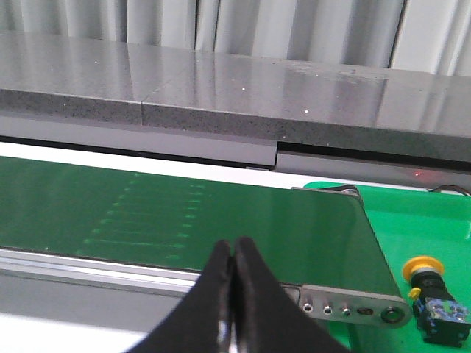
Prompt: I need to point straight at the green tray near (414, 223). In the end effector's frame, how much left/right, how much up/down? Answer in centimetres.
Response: It's 23.4 centimetres right and 16.7 centimetres down.

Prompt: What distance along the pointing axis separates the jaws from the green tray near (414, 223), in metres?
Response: 0.330 metres more.

